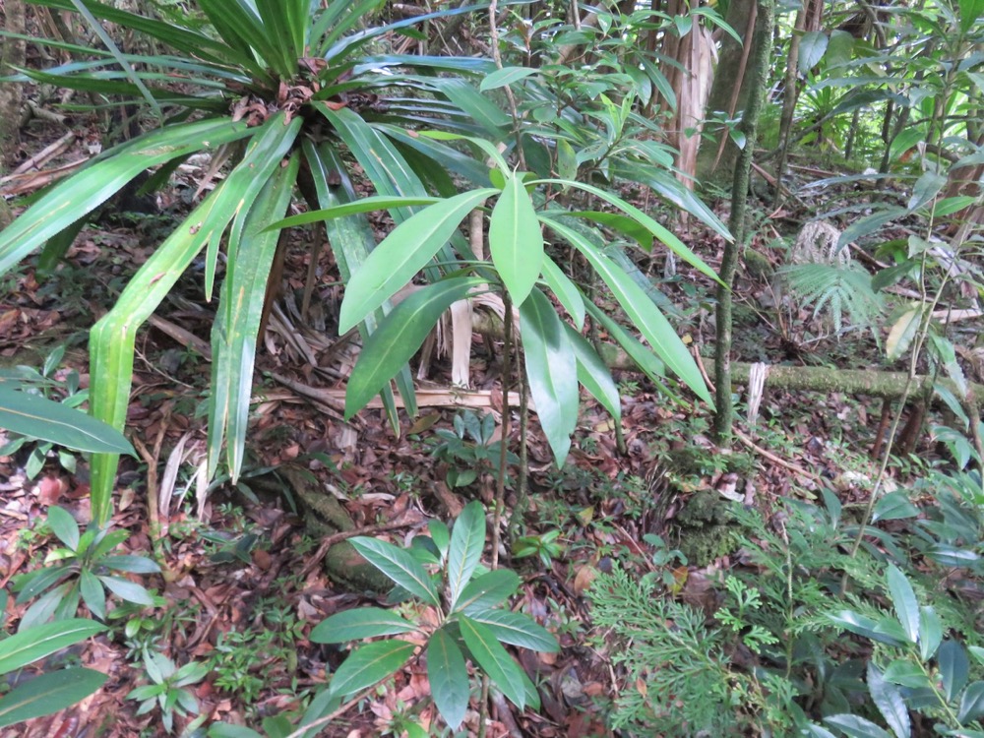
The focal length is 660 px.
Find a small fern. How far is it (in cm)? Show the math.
Pixel: (835, 291)
Opposite edges: (779, 270), (881, 311)
Apparent span = √((881 − 779)² + (311 − 270)²) = 110 px
True span ≈ 29.6 cm
Distance = focal length × true span ÷ apparent span = 660 × 29.6 ÷ 110 = 177.6 cm
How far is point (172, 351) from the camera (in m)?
1.819
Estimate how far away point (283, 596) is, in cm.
146.3
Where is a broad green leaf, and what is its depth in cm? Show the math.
Pixel: (243, 317)
Opposite edges: (211, 476), (278, 157)
Apparent span = √((278 − 211)² + (476 − 157)²) = 326 px
True span ≈ 60.1 cm
Distance = focal length × true span ÷ apparent span = 660 × 60.1 ÷ 326 = 121.7 cm
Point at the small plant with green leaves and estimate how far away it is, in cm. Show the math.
Pixel: (457, 627)
Opposite edges: (323, 621), (555, 639)
Apparent span = √((555 − 323)² + (639 − 621)²) = 233 px
True span ≈ 35.2 cm
Distance = focal length × true span ÷ apparent span = 660 × 35.2 ÷ 233 = 99.7 cm
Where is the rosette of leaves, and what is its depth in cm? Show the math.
Pixel: (81, 573)
Opposite edges: (18, 593), (146, 557)
Apparent span = √((146 − 18)² + (593 − 557)²) = 133 px
True span ≈ 25.2 cm
Distance = focal length × true span ÷ apparent span = 660 × 25.2 ÷ 133 = 125.1 cm
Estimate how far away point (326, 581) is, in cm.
149.7
